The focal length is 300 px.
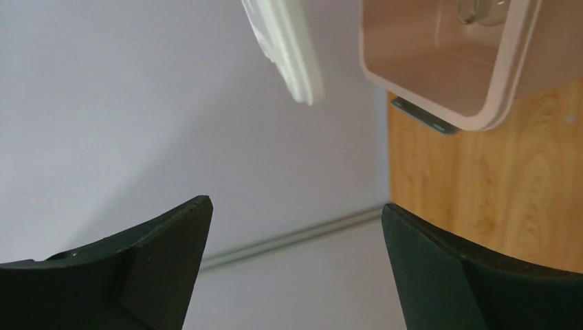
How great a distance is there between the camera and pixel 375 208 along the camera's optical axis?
74.7cm

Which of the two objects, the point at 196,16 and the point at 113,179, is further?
the point at 113,179

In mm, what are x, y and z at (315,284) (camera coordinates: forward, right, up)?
(584, 36, -229)

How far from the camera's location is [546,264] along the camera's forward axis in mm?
359

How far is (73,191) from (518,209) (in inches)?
28.69

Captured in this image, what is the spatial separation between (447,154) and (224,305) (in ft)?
1.60

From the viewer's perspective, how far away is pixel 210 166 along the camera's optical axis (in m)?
0.60

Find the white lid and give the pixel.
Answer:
(286, 49)

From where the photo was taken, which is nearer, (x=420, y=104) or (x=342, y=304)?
(x=420, y=104)

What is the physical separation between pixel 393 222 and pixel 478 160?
36.3cm

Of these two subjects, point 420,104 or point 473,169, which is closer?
point 420,104

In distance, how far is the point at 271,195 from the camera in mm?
659

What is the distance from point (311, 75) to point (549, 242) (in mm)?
359

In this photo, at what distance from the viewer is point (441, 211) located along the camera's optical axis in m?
0.53

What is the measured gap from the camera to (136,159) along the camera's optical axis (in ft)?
1.84

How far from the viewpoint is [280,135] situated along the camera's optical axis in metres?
0.61

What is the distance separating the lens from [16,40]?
17.60 inches

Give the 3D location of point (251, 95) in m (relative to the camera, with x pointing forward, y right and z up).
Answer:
(0.567, -0.085, 0.139)
